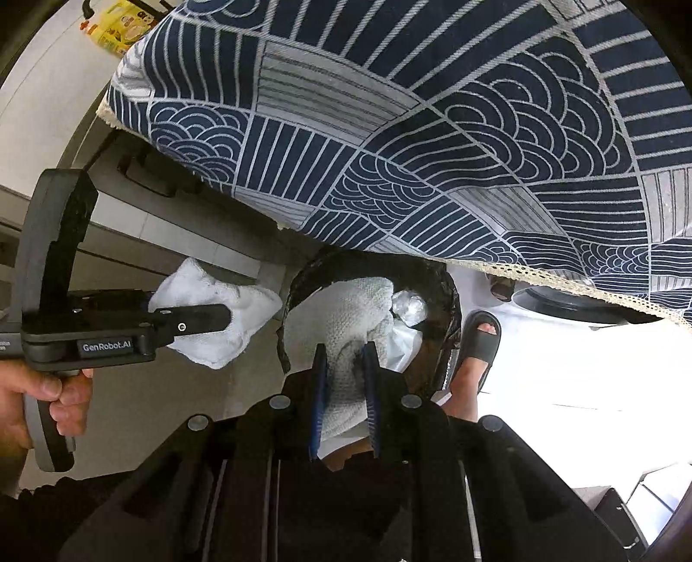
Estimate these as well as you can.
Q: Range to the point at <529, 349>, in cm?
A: ~67.7 cm
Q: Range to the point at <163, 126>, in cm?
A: ~12.5 cm
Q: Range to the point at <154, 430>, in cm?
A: ~69.1 cm
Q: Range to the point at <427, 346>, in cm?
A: ~36.2 cm
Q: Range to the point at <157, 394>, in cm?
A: ~70.5 cm
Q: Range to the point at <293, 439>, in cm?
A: ~6.6 cm
